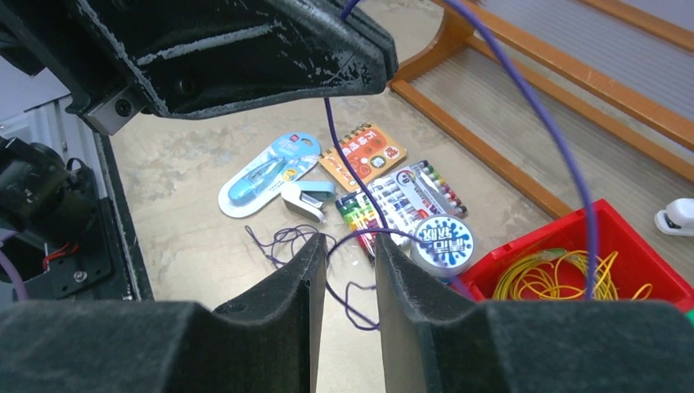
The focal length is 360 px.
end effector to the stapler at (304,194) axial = 21.5 centimetres
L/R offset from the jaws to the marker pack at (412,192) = 7.8 centimetres to the right
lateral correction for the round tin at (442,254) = Right
